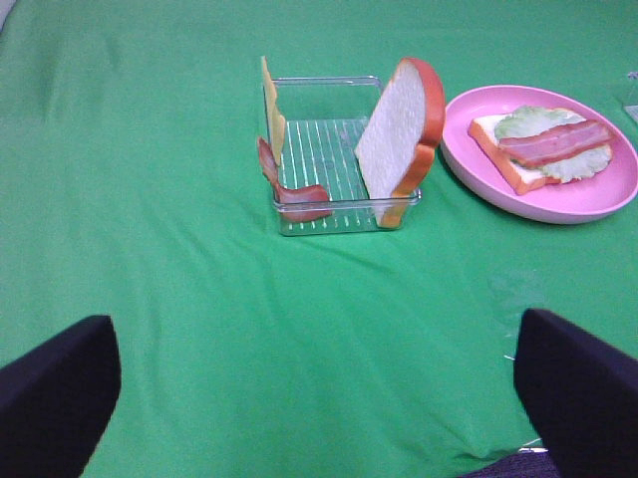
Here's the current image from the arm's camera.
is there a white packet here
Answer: No.
Let me know the depth of the green cloth located at 200,300.
Answer: Roughly 41.2 cm.
